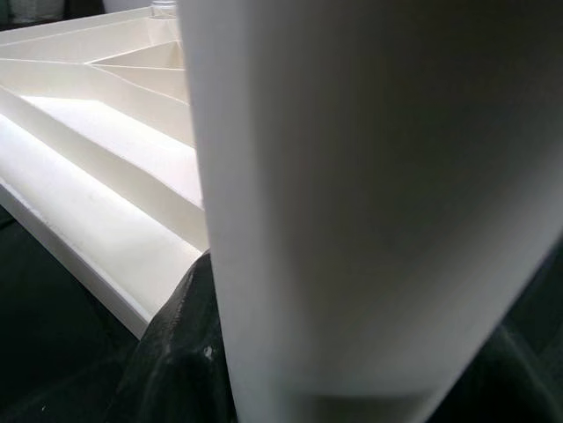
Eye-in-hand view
How much distance separates the camera from the leg seen at (353, 203)? Use a full sentence. -> Relative to the camera, the leg seen at (353, 203) sits at a depth of 5.0 centimetres.
Depth estimate for the point at (302, 55), please. Use a full sentence. -> The estimated depth of the point at (302, 55) from the camera is 4.4 centimetres.
Does the point at (498, 100) lie beyond 2 centimetres of the camera? -> Yes.
From where the camera stands, is the point at (110, 183) or the point at (521, 137) closer? Use a full sentence. -> Between the point at (110, 183) and the point at (521, 137), the one closer to the camera is the point at (521, 137).
Please compute the straight-line distance between the point at (521, 137) and the leg seen at (353, 203). Use a full sentence. -> The straight-line distance between the point at (521, 137) and the leg seen at (353, 203) is 2.3 centimetres.
How far does the camera sit from the point at (179, 303)? Use a full sentence. -> From where the picture was taken, the point at (179, 303) is about 6.3 centimetres away.
Work out how far the point at (436, 120) is from the point at (498, 100). Use a full sentence. -> The distance of the point at (436, 120) from the point at (498, 100) is about 0.8 centimetres.
